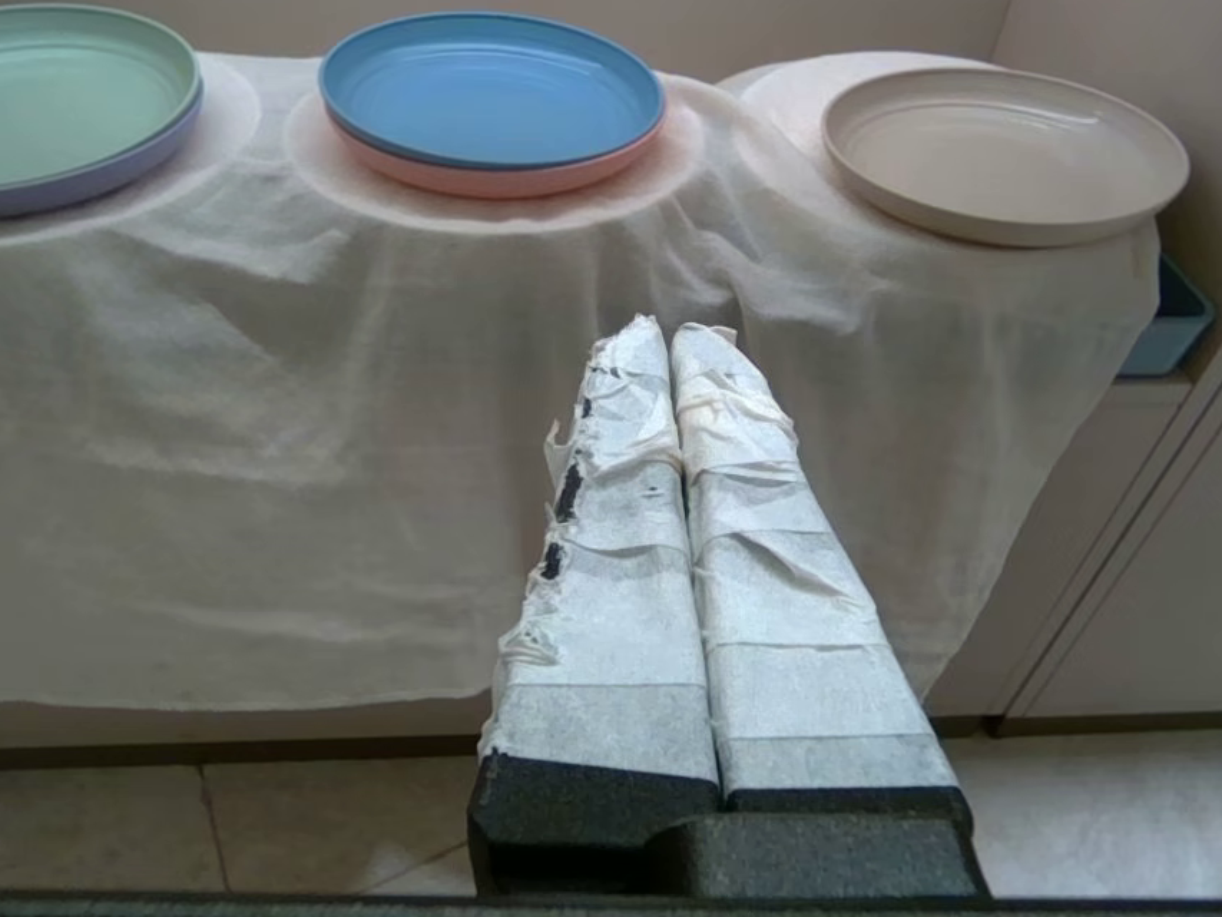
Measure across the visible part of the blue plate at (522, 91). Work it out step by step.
Real size ≈ 19.8 cm
Endpoints: (323, 91), (662, 91)
Size in the image = 662 - 323 = 339 px
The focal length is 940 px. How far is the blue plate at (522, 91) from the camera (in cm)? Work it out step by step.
Depth = focal length × real size / size in the image = 940 × 19.8 / 339 = 54.9 cm
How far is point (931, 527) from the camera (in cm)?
55.2
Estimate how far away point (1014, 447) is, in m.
0.533
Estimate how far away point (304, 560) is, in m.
0.482
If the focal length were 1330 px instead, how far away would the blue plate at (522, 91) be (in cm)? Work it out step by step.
Depth = focal length × real size / size in the image = 1330 × 19.8 / 339 = 77.7 cm
